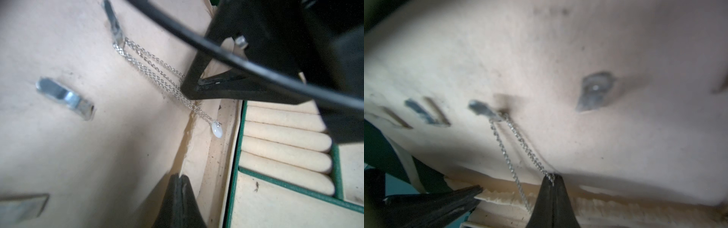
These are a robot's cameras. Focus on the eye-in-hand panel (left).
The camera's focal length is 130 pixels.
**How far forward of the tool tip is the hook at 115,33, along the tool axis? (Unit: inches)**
It's 0.9 inches.

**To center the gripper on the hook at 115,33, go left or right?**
Should be left.

